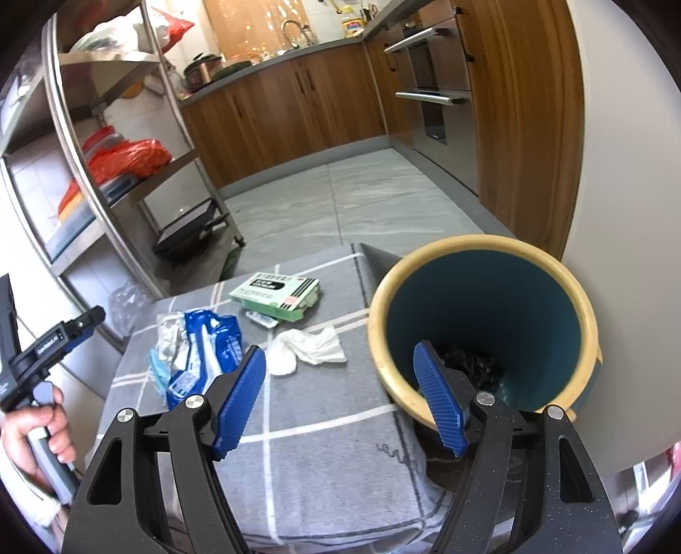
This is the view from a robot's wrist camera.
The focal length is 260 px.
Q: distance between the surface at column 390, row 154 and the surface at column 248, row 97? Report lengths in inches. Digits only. 37.2
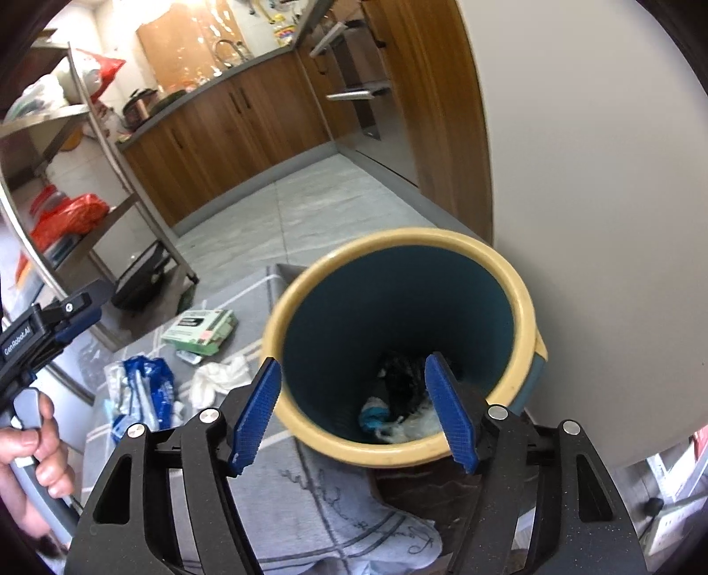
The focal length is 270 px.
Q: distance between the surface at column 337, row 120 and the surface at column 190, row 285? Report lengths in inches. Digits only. 40.1
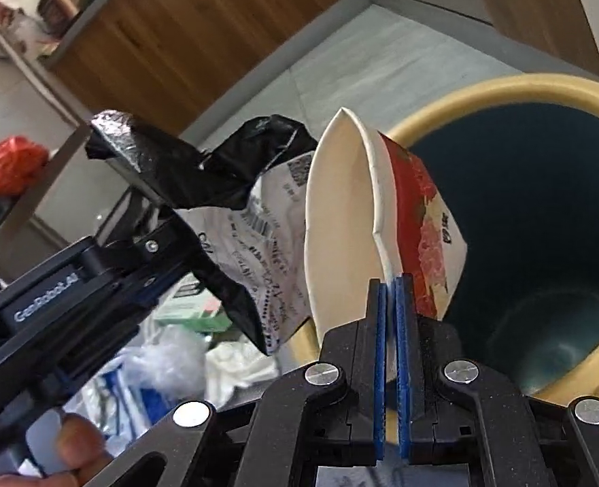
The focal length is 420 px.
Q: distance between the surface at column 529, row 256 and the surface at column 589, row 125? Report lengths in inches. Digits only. 7.2
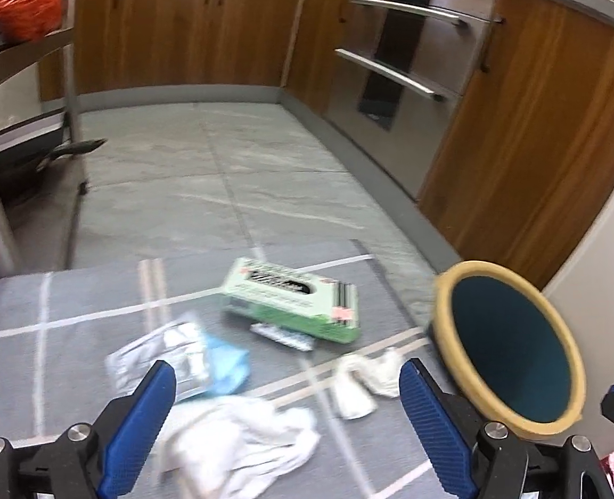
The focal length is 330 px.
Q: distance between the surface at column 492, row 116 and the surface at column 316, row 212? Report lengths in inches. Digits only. 20.6
